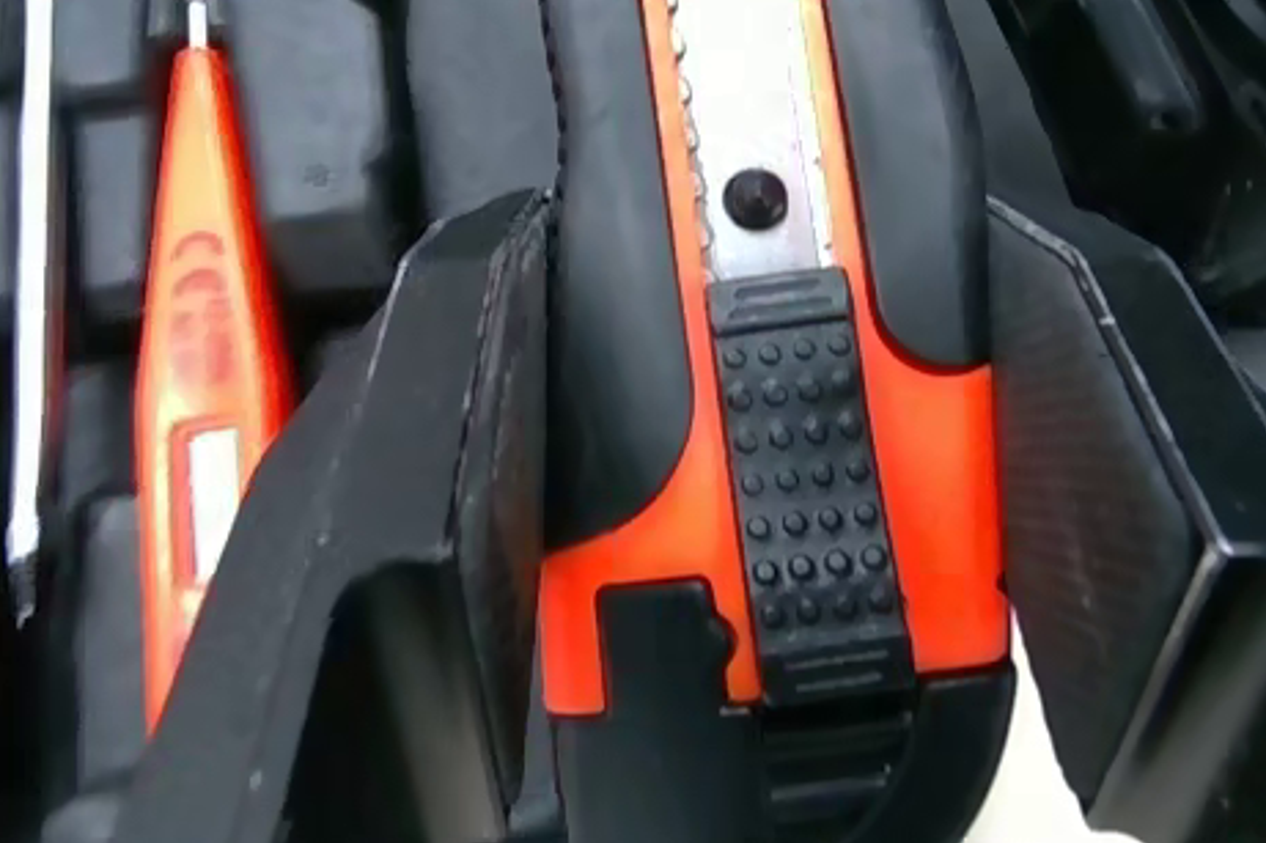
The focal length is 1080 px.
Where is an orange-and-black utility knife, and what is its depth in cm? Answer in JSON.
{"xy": [775, 501], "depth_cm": 8.8}
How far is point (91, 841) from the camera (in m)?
0.119
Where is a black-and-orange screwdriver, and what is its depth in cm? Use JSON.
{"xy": [215, 374], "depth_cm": 12.6}
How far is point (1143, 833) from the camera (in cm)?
7.0
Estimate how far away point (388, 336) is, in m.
0.073
